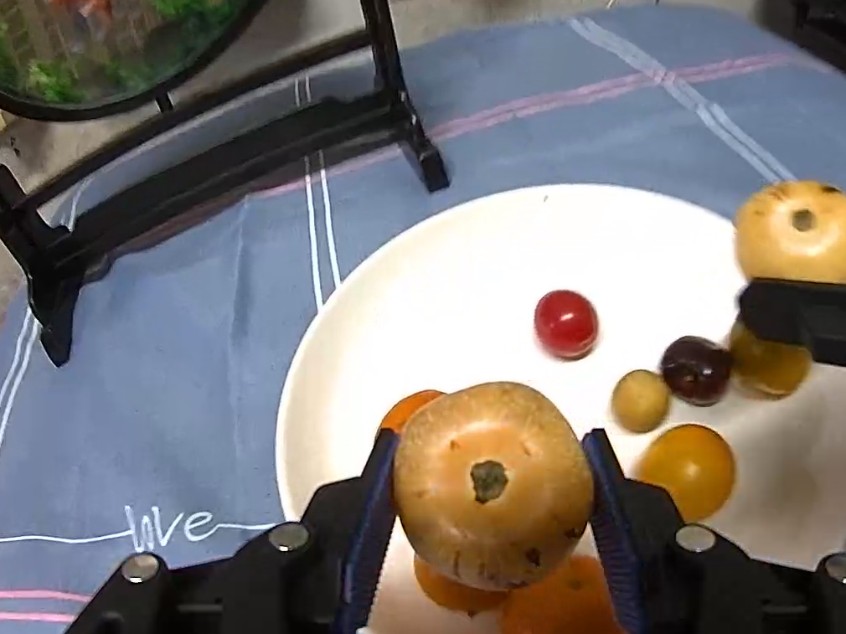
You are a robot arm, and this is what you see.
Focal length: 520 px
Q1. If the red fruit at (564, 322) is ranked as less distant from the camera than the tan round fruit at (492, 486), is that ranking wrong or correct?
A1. Wrong

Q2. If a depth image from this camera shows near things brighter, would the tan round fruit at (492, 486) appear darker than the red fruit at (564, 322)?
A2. No

